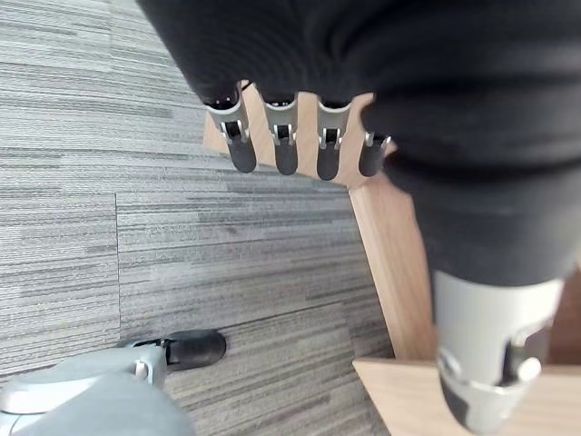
### Let me know the depth of the spot at pixel <349, 16>. A rough figure will do.
Roughly 53mm.

### If I'm looking through this camera, how far away is the spot at pixel <158, 251>? A rough figure will do.
Roughly 525mm.

### Farther one, the spot at pixel <506, 312> or the spot at pixel <244, 311>?
The spot at pixel <244, 311>.

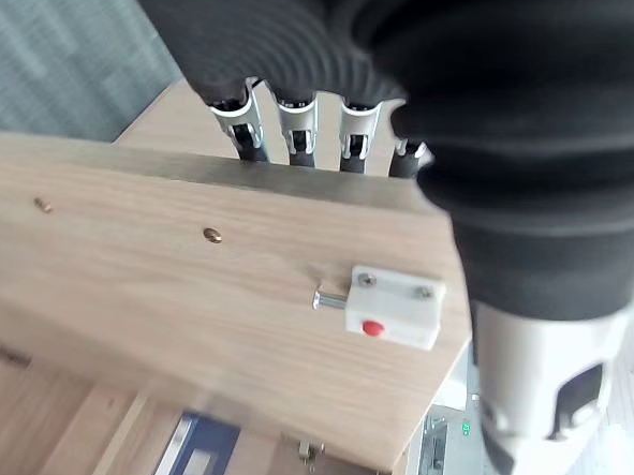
### Let me know the depth of the spot at pixel <301, 186>. A rough figure will do.
Roughly 124mm.

### If I'm looking through this camera, how far away is the spot at pixel <254, 243>? A rough figure will do.
Roughly 143mm.

### Farther one, the spot at pixel <596, 322> or the spot at pixel <3, 168>?
The spot at pixel <3, 168>.

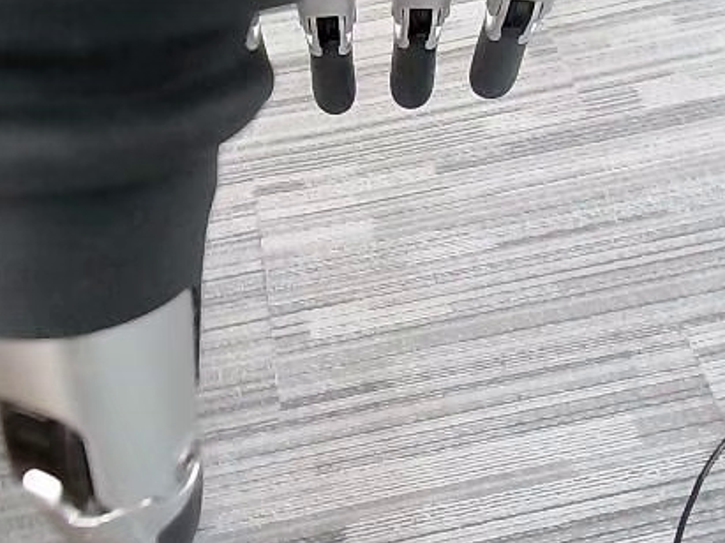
### Let me know the depth of the spot at pixel <507, 205>. A rough figure will do.
Roughly 675mm.

### If I'm looking through this camera, how far away is the spot at pixel <362, 321>? A rough figure will do.
Roughly 614mm.

### Farther one, the spot at pixel <251, 111> or the spot at pixel <276, 300>?
The spot at pixel <276, 300>.

